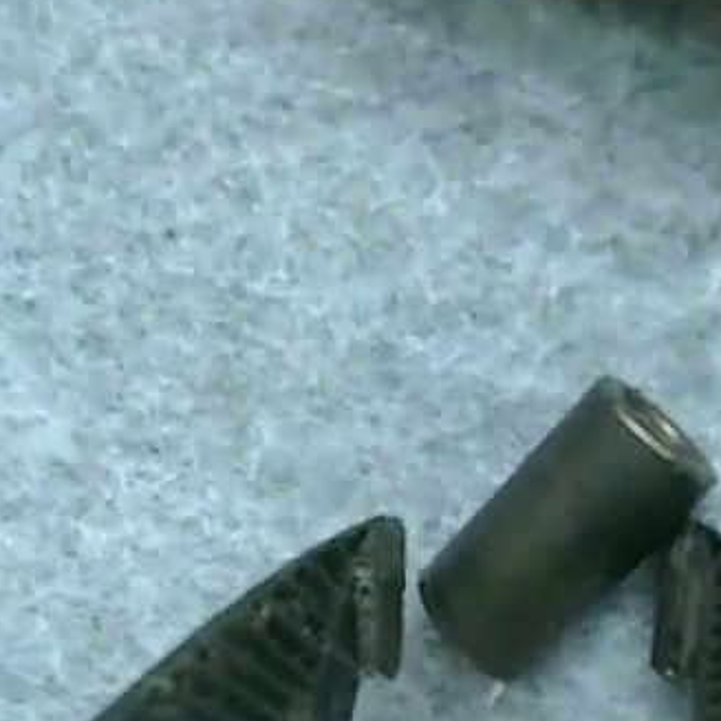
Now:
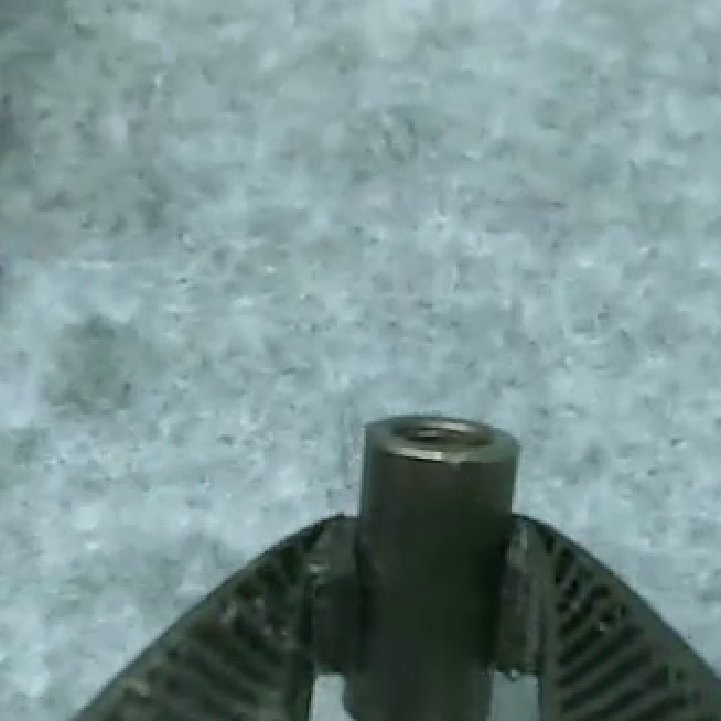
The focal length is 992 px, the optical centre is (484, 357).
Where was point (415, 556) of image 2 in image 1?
moved
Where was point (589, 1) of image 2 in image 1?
out of view
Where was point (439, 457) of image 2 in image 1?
moved
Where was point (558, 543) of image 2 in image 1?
on the gripper
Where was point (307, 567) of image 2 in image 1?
on the gripper
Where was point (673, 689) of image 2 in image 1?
on the gripper
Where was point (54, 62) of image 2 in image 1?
out of view
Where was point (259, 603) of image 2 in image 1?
on the gripper
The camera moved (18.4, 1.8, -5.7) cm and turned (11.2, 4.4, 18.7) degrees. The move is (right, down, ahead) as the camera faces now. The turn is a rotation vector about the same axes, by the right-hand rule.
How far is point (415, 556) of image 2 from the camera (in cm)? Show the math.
In image 1: it moved, so can't triangulate
Depth by eye ≈ 11.1 cm
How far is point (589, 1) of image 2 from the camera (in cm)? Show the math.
In image 1: out of view, so can't triangulate
Depth by eye ≈ 14.3 cm
